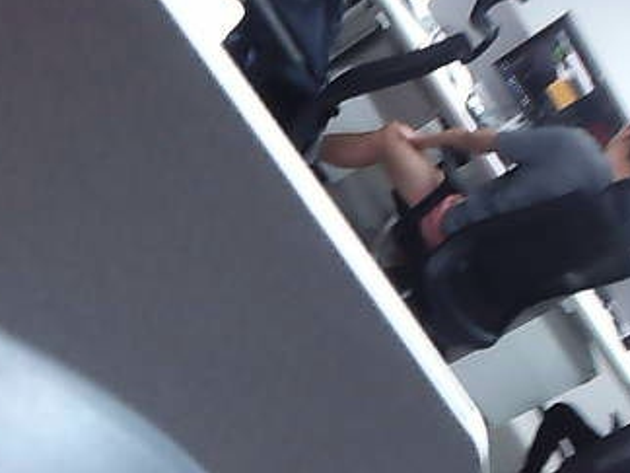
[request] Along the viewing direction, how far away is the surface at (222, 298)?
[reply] About 31.6 centimeters
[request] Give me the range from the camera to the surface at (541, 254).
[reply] About 274.4 centimeters
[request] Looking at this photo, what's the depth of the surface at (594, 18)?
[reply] About 422.2 centimeters
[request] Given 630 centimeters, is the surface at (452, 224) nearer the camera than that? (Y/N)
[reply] Y
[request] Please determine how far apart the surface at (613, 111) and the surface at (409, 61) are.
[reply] About 139.4 centimeters
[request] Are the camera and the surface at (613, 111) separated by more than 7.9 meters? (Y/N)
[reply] N
